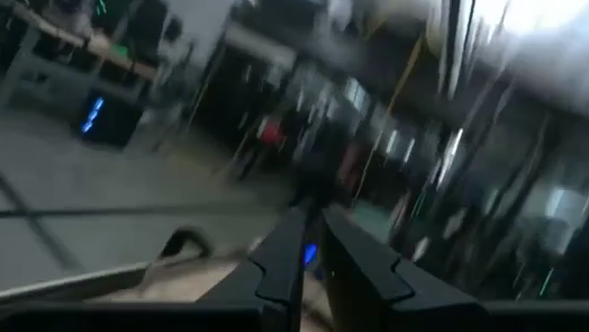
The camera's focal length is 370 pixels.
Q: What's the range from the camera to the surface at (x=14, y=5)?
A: It's about 2893 mm away.
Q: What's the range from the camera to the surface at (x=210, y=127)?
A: It's about 4408 mm away.
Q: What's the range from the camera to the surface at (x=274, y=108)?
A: It's about 4276 mm away.
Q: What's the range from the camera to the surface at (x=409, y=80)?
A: It's about 3905 mm away.
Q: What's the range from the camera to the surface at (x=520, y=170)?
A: It's about 3539 mm away.
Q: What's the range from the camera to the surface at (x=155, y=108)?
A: It's about 3929 mm away.
